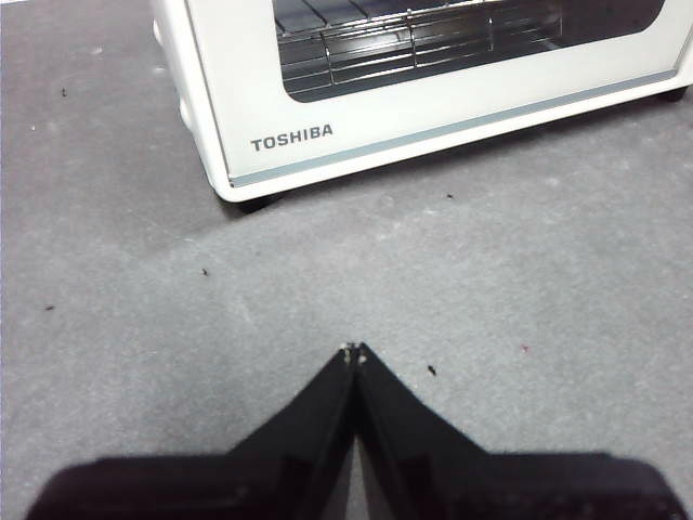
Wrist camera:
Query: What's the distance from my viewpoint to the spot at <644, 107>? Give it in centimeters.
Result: Close to 35.5 cm.
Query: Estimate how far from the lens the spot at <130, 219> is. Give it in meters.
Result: Close to 0.283 m.
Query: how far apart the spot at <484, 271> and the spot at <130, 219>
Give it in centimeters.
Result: That's roughly 19.9 cm.
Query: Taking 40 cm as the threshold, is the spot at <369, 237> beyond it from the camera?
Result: No.
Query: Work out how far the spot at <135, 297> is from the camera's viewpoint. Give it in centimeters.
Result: The spot at <135, 297> sits about 24.1 cm away.
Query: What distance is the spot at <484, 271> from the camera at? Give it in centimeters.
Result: 24.6 cm or so.
